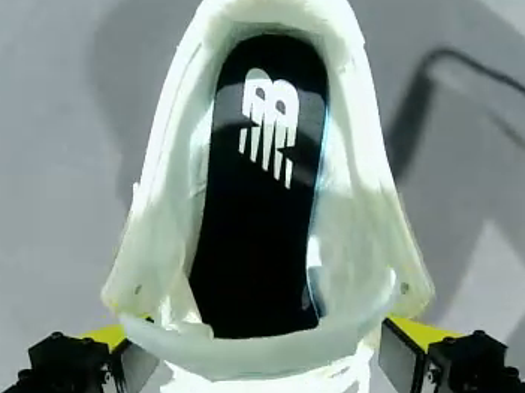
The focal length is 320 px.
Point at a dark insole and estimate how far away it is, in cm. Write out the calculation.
Position in the image: (259, 193)
Edge pixels: (207, 185), (315, 189)
Size in the image = sqrt((315 - 207)^2 + (189 - 185)^2) = 108 px
Real size ≈ 5.4 cm
Distance = focal length * real size / size in the image = 320 * 5.4 / 108 = 16.0 cm
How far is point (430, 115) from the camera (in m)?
0.200
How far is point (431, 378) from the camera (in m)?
0.068
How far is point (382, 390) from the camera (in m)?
0.235
